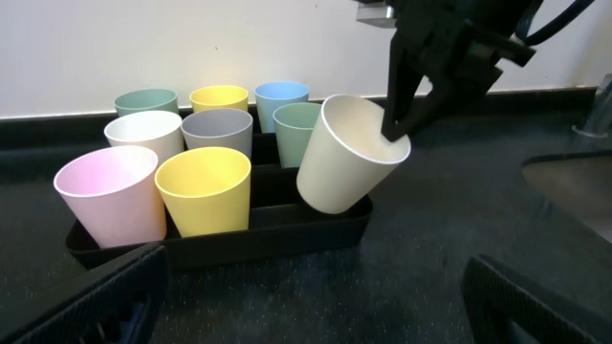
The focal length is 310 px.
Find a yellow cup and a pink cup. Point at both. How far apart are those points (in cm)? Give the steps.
Yellow cup: pixel (203, 178), depth ≈ 29.3 cm
Pink cup: pixel (105, 182), depth ≈ 27.4 cm
Gap in the image plane ≈ 8.2 cm
Depth gap = 29.3 − 27.4 = 1.9 cm
Straight-line distance = √(gap in the image plane² + depth gap²) = √(8.2² + 1.9²) = 8.4 cm
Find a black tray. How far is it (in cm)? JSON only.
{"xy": [292, 229], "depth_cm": 26.9}
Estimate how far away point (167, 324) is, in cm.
23.4
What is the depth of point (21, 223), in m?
0.328
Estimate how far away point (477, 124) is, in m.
0.560
